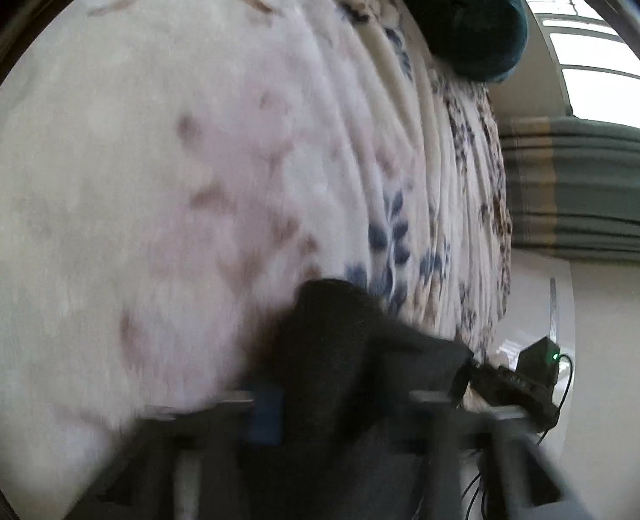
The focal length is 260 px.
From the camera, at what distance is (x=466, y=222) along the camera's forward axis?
39.7 cm

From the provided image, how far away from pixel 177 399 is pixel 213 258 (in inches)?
2.08

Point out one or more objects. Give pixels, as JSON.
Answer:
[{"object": "pale floor", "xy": [605, 329]}, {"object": "green light", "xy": [556, 356]}]

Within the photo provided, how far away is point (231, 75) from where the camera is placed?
85 mm

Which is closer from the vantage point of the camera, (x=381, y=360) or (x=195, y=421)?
(x=195, y=421)

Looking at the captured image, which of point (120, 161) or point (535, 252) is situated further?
point (535, 252)

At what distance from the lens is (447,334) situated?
350 millimetres

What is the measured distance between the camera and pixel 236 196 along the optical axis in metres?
0.094

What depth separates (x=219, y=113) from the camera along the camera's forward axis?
85 mm

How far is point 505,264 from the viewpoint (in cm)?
86.3

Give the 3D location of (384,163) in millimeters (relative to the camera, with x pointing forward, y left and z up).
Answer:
(176, -46, 70)

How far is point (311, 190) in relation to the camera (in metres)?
0.124

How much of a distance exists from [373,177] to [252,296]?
0.371 feet

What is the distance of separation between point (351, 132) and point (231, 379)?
147mm

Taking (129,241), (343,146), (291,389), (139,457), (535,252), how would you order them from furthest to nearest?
(535,252)
(343,146)
(291,389)
(129,241)
(139,457)

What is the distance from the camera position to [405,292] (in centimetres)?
20.8

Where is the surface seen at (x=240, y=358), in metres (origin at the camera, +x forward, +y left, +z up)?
(0.095, 0.032, -0.038)

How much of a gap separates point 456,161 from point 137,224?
41.3cm
